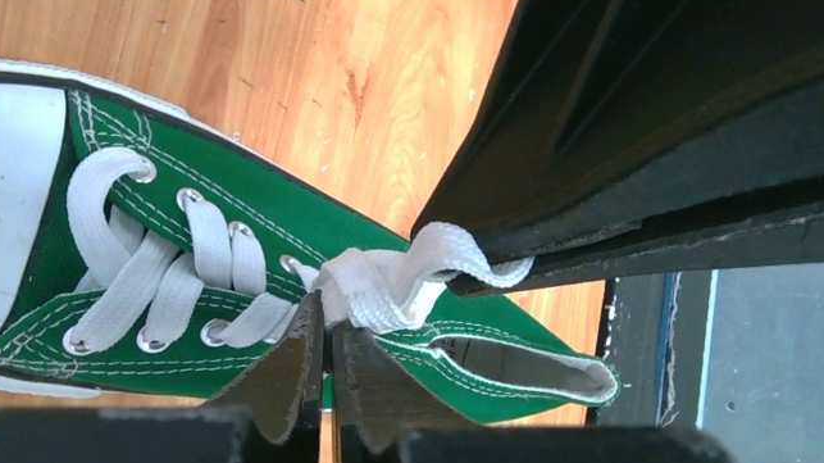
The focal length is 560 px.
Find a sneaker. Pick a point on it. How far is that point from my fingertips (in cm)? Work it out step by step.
Where the fingertips would meet: at (328, 306), depth ≈ 14.9 cm
Sneaker: at (39, 236), depth ≈ 13.5 cm
Ahead = object depth − fingertip depth = 13.5 − 14.9 = -1.4 cm
Right of the fingertips ≈ -7.1 cm
Down from the fingertips ≈ -1.9 cm
Distance = √(ahead² + right² + down²) = √((-1.4)² + (-7.1)² + (-1.9)²) = 7.5 cm
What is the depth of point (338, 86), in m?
0.235
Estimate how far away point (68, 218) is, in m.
0.139
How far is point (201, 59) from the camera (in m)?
0.202
